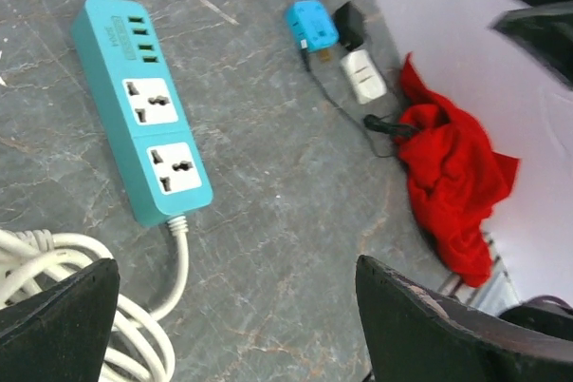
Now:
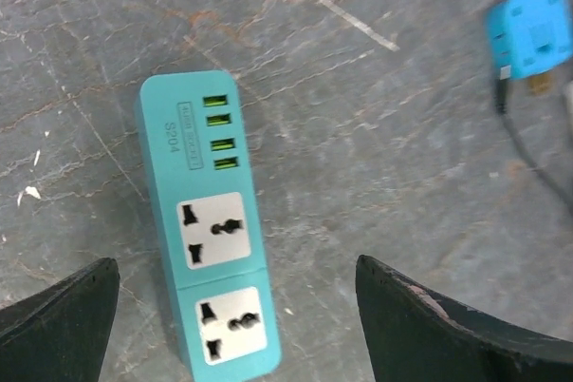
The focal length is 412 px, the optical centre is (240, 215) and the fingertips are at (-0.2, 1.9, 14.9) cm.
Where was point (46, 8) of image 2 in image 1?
out of view
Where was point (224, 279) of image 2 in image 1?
[163, 134]
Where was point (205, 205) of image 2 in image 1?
[142, 84]
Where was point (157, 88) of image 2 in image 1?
[96, 4]
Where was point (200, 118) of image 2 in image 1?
[128, 28]
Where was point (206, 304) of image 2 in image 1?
[154, 150]
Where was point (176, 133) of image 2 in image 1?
[114, 34]
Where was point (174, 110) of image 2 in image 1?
[110, 20]
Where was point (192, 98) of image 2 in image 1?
[121, 15]
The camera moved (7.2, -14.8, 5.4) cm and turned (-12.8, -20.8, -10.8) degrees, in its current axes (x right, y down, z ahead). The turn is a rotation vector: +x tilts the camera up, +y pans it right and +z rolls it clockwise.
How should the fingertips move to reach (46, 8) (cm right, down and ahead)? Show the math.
Match in image 1: out of view, so can't triangulate
Depth by eye ~ 20.5 cm
Right of the camera ~ -9.8 cm
Down from the camera ~ -10.5 cm
From the fingertips = (right, down, depth) - fingertips = (-9.8, -10.5, 20.5) - (-0.2, 1.9, 14.9) = (-9.6, -12.4, 5.6) cm
Would the fingertips close on that exact spot? no
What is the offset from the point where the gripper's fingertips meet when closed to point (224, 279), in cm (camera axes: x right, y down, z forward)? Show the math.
Match in image 1: (163, 134)
Lens distortion: small
With the camera's turn undone = (163, 134) rotated by (12.8, 20.8, 10.8) degrees = (341, 31)
Shift in y = 31 - 279 = -248 px
Pixels from centre = 31 - 215 = -184 px
Depth = (focal length * move down - pixels from centre * move ahead) / shift = (412 * (-14.8) - (-184) * 5.4) / (-248) = (-6097.6 - (-993.6)) / (-248) = -5104 / (-248) = 20.6 cm
Right of the camera = (x - centre x) * depth / focal length = (224 - 240) * 20.6 / 412 = -0.8 cm
Down from the camera = (y - centre y) * depth / focal length = (279 - 215) * 20.6 / 412 = 3.2 cm
From the fingertips = (right, down, depth) - fingertips = (-0.8, 3.2, 20.6) - (-0.2, 1.9, 14.9) = (-0.6, 1.3, 5.7) cm
Would the fingertips close on that exact spot? no
